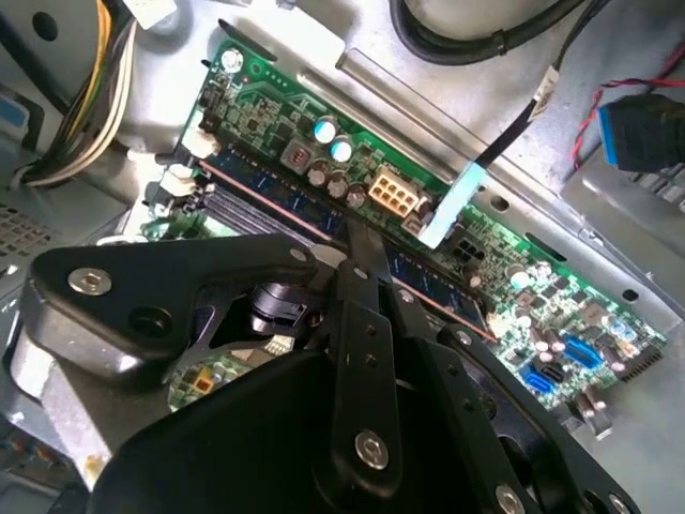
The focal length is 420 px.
Prompt: Estimate how far from the lens the surface at [537, 82] is.
Response: 16.6 cm

Prompt: Estimate how far from the lens the surface at [500, 269] is.
Response: 19.1 cm

Prompt: Estimate how far from the lens the surface at [303, 103] is.
Response: 16.4 cm

Prompt: Estimate how far from the lens the surface at [306, 444] is.
Response: 6.7 cm

Prompt: Estimate how far from the lens the surface at [360, 441] is.
Response: 6.3 cm

Prompt: Estimate how far from the lens the surface at [496, 411] is.
Response: 10.0 cm

